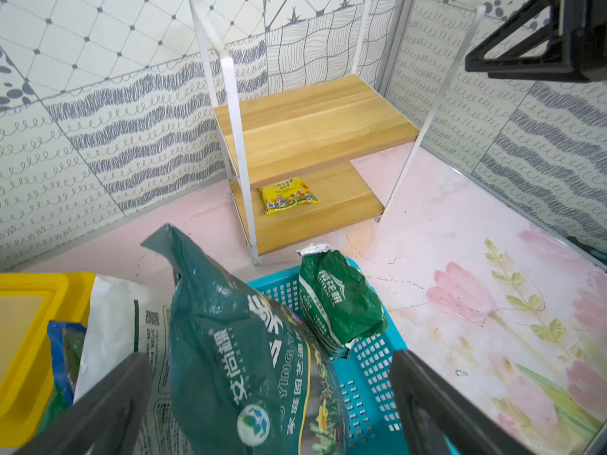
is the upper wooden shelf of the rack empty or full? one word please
empty

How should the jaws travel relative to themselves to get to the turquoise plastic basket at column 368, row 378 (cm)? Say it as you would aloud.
right fifteen centimetres / down twenty-eight centimetres / forward eighteen centimetres

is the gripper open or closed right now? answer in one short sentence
the gripper is open.

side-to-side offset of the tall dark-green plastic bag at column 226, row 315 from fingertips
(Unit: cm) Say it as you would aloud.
left three centimetres

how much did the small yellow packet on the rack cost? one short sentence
i can't tell its price from the photo.

